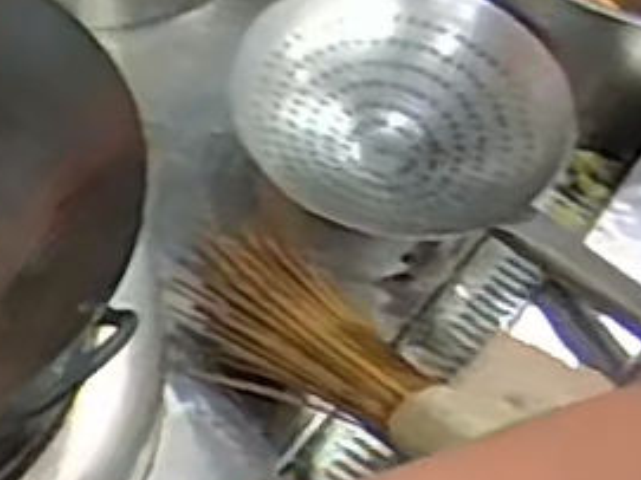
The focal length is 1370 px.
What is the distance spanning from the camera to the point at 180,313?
936mm

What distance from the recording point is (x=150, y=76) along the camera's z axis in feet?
3.665

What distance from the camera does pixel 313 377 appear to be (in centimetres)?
85.8

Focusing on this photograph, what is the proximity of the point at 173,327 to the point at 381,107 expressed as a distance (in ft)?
0.857

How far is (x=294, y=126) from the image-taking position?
103.6cm

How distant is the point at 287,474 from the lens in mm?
895

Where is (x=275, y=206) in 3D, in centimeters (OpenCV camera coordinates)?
(-3.4, -2.4, 102.1)

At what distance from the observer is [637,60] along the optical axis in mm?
1087

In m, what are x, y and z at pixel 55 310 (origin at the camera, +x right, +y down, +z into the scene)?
(-0.143, 0.038, 0.731)

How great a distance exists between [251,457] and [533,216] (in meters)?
0.259

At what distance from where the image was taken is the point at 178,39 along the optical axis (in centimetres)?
116.3

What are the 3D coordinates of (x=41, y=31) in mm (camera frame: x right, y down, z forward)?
(-169, -127, 819)

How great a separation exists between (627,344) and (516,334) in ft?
0.223

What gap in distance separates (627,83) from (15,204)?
55.1cm

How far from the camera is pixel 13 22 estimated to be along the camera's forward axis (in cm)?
82.2

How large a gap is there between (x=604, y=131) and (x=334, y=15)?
23.9cm

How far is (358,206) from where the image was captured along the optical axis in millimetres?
1012

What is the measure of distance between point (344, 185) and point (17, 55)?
30.0cm
